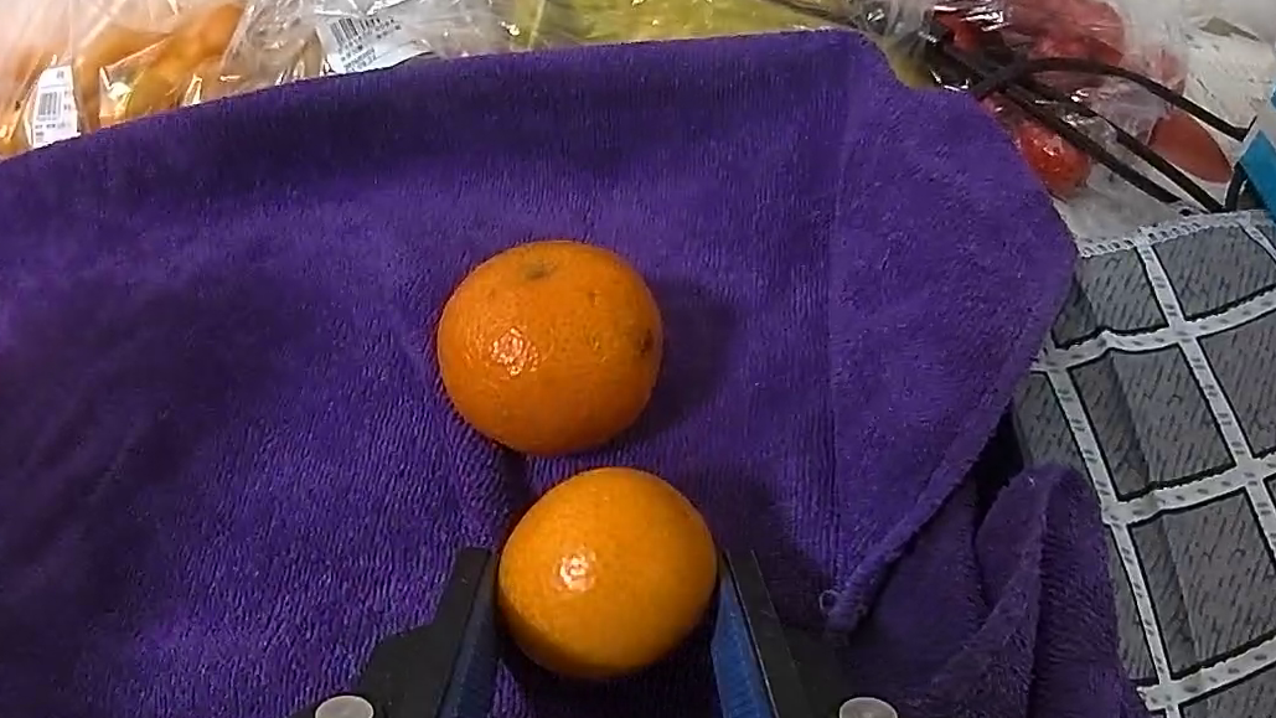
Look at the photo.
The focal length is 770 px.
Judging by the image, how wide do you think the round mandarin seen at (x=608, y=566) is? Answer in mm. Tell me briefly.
Looks like 32 mm.
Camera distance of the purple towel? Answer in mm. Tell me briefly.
Approximately 151 mm.
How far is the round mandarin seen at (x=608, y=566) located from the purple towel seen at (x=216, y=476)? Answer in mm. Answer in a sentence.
They're about 99 mm apart.
